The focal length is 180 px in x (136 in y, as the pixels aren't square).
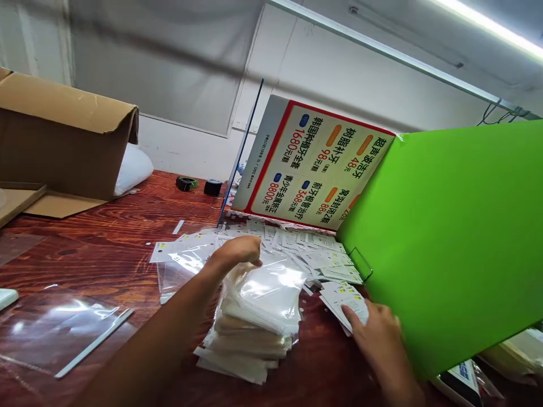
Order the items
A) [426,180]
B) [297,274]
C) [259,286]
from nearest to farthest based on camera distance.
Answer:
[259,286] < [297,274] < [426,180]

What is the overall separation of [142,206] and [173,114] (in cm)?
153.6

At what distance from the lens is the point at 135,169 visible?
2.521 ft

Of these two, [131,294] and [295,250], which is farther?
[295,250]

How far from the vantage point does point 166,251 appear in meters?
0.50

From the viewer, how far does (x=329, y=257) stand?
626 millimetres

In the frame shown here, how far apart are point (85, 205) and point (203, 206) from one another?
0.39m

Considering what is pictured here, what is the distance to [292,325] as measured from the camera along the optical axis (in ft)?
0.97

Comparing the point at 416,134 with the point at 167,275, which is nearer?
the point at 167,275

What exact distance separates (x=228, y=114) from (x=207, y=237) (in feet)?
5.62

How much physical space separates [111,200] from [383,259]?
3.295 feet

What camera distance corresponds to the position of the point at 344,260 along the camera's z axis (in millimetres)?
637

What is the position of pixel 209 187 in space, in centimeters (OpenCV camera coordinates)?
(-34.6, -11.8, 100.3)

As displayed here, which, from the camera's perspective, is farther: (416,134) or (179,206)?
(179,206)

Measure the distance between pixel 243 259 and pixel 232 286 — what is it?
89mm

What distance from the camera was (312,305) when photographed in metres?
0.44

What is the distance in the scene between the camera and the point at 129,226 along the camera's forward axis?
0.58 meters

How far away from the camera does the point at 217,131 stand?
1.76m

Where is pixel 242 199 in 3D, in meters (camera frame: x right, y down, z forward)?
(-0.130, -0.021, 0.815)

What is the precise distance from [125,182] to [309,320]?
848 millimetres

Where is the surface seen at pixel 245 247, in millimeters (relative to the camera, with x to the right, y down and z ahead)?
(-45, 103, 315)

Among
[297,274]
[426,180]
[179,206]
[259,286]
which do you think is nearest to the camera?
[259,286]

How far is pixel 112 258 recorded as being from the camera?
1.447 feet
